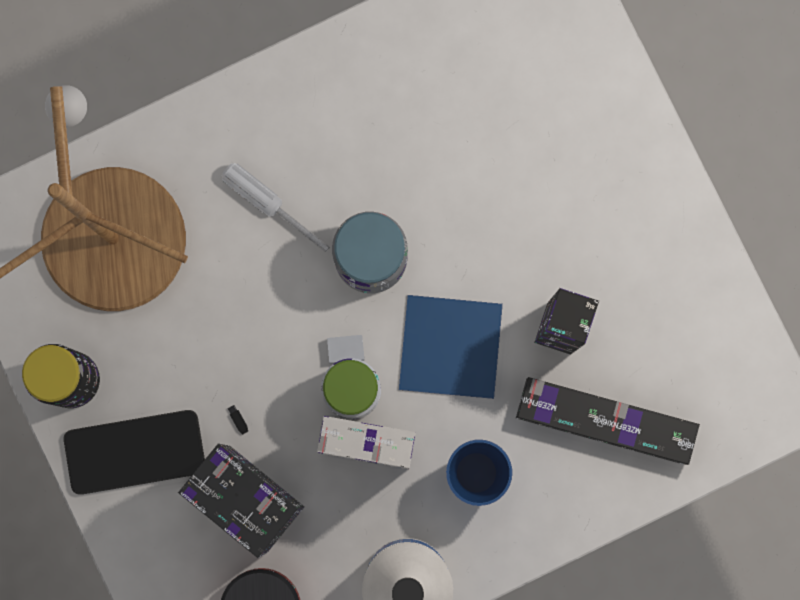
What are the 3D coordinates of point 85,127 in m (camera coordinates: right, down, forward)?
(-0.433, -0.238, 3.090)

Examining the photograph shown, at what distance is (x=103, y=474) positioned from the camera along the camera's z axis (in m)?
2.394

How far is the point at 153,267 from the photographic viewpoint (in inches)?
94.70

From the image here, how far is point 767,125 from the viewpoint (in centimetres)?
308.9

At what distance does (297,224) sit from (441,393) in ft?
0.781

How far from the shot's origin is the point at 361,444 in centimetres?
223.5

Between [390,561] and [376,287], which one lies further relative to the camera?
[376,287]

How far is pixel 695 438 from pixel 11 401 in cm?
109.1

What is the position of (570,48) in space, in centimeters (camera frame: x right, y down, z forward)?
(18.5, -27.3, 243.8)

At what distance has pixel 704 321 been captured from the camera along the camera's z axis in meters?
2.414

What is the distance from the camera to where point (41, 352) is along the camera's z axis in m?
2.260

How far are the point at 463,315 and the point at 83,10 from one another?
3.128 feet

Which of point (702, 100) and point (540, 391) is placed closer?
point (540, 391)

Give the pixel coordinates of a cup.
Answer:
(479, 472)

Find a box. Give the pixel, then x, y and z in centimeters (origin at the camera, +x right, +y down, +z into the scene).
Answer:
(607, 421), at (21.9, 12.8, 236.7)

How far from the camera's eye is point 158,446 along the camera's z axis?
7.860 ft

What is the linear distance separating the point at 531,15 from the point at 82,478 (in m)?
0.696

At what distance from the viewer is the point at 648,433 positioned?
236.6 cm

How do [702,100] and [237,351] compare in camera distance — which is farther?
[702,100]
